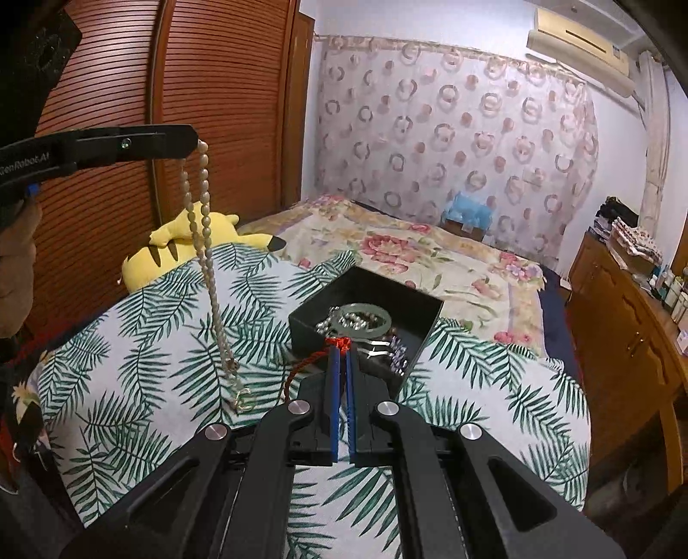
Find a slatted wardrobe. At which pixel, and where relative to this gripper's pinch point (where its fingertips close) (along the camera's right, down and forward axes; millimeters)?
(227, 102), offset (-487, -828, 707)

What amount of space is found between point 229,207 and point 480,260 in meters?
1.211

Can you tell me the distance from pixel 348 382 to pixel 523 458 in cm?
24.9

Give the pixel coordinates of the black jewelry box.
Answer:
[423, 311]

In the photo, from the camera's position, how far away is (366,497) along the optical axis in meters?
0.170

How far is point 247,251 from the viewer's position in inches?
18.66

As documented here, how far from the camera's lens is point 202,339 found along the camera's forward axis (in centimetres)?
29.4

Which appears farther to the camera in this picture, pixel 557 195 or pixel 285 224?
pixel 557 195

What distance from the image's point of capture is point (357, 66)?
1.583 metres

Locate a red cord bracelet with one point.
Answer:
(340, 345)

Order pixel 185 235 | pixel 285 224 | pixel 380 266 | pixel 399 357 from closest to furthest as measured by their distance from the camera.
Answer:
pixel 399 357 → pixel 185 235 → pixel 380 266 → pixel 285 224

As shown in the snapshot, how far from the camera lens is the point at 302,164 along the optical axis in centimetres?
228.2

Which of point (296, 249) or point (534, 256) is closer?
point (296, 249)

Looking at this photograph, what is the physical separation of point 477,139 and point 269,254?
6.092 feet

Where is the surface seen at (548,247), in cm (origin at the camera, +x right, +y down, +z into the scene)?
(158.3, -32.4, 156.3)

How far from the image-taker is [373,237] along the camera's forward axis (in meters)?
1.243

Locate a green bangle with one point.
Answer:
(365, 322)

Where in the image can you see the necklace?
[209, 262]

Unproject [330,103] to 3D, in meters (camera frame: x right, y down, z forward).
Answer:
(-0.107, -1.597, 1.860)

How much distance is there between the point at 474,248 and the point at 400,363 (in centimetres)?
118.2

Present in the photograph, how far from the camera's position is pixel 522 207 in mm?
1572

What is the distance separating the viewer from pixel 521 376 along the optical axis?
27.2 centimetres
